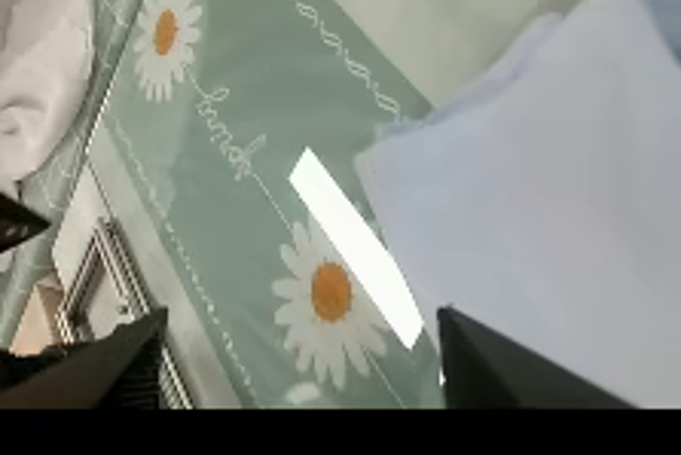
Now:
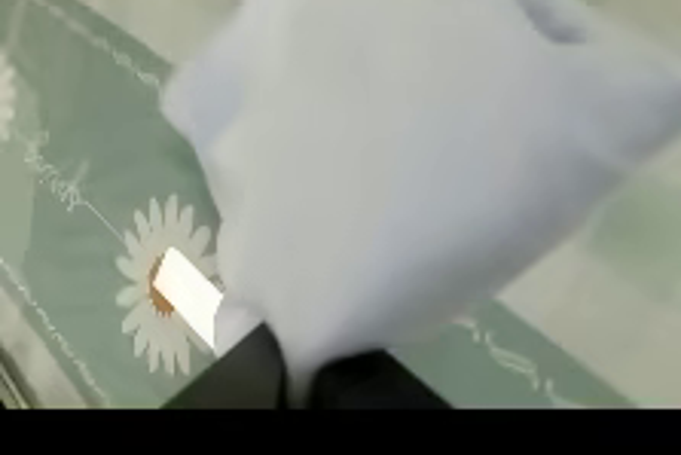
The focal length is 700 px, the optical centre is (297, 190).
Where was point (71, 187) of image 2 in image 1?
[243, 156]
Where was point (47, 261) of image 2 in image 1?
[208, 222]
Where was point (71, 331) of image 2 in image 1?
[224, 301]
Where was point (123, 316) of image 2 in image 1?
[280, 308]
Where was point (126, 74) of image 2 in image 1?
[321, 50]
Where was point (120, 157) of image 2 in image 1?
[301, 140]
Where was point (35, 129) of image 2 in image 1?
[212, 81]
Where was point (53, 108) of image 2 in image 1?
[234, 64]
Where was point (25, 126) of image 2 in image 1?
[202, 75]
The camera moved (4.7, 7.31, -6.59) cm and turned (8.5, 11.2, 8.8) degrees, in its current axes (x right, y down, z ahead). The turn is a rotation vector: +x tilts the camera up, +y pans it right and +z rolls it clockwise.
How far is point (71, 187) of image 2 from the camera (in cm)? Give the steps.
Same point in image 1: (243, 156)
Lens distortion: small
Without the rotation = (243, 156) rotated by (-8.5, -11.2, -8.8) degrees = (104, 281)
Parallax in y = 281 - 187 = 94 px
Pixels from centre = 281 - 190 = 91 px
Depth = (focal length × move down - pixels from centre × move ahead) / parallax = (700 × 7.31 - 91 × (-6.59)) / 94 = (5117 - (-599.69)) / 94 = 5716.69 / 94 = 60.8 cm
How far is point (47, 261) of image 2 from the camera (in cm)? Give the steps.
Same point in image 1: (208, 222)
Lens distortion: small
Without the rotation = (208, 222) rotated by (-8.5, -11.2, -8.8) degrees = (75, 357)
Parallax in y = 357 - 261 = 96 px
Pixels from centre = 357 - 190 = 167 px
Depth = (focal length × move down - pixels from centre × move ahead) / parallax = (700 × 7.31 - 167 × (-6.59)) / 96 = (5117 - (-1100.53)) / 96 = 6217.53 / 96 = 64.8 cm
